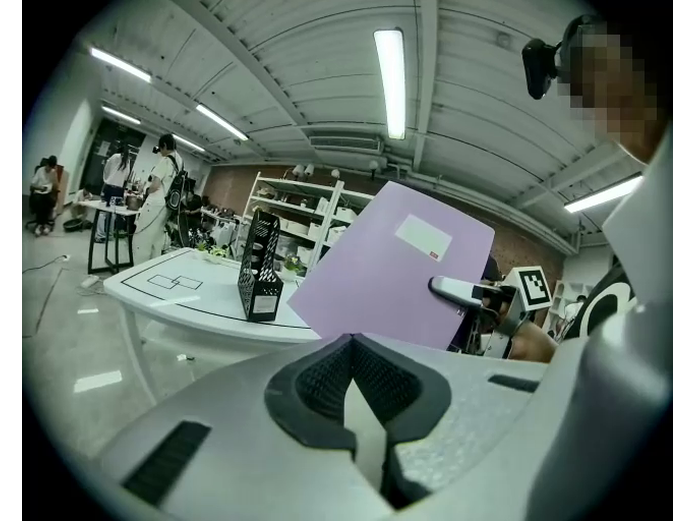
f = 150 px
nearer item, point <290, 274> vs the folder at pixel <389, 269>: the folder at pixel <389, 269>
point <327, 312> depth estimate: 0.8 ft
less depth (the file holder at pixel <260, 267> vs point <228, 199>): the file holder at pixel <260, 267>
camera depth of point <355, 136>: 7.2 ft
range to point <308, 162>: 10.8 ft
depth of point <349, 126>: 6.3 ft
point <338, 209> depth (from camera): 7.6 ft
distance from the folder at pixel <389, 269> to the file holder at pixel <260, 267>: 1.8 ft
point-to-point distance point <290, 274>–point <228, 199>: 17.3 ft
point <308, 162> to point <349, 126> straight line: 5.6 ft
